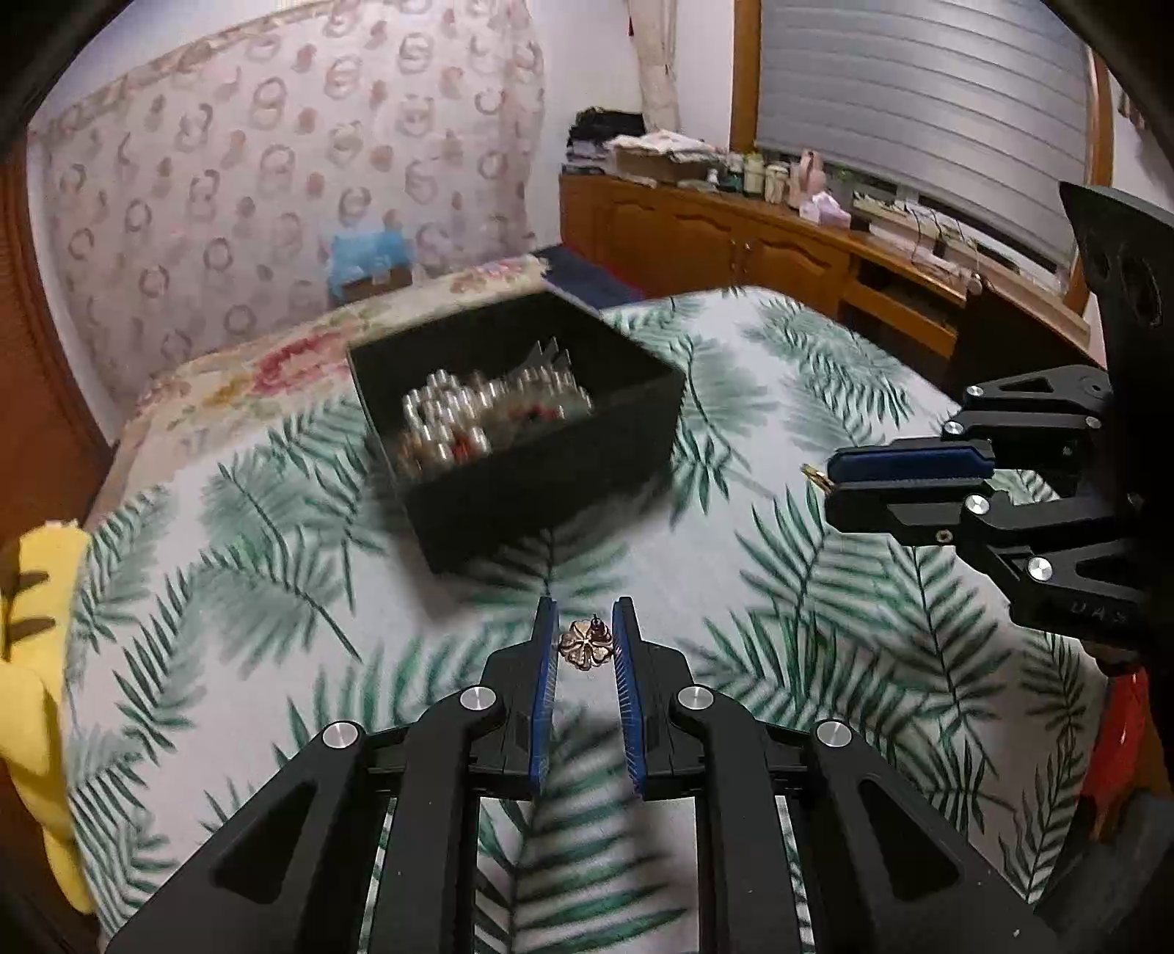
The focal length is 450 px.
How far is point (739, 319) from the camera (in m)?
0.357
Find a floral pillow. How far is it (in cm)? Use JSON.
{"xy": [243, 375], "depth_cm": 86.7}
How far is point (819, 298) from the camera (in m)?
1.114
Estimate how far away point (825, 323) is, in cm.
37.3
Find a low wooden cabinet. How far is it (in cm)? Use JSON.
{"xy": [734, 243], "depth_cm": 126.9}
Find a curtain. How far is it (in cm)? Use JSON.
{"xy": [294, 169], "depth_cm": 114.7}
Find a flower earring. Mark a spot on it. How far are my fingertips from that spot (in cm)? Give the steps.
Where the fingertips would meet: pixel (585, 617), depth: about 13.1 cm
Flower earring: pixel (584, 646), depth: about 12.5 cm
Ahead = object depth - fingertip depth = 12.5 - 13.1 = -0.6 cm
Right of the fingertips: about 0.0 cm
Down from the fingertips: about 0.7 cm
Straight-line distance = sqrt(ahead^2 + right^2 + down^2) = sqrt((-0.6)^2 + 0.0^2 + 0.7^2) = 0.9 cm
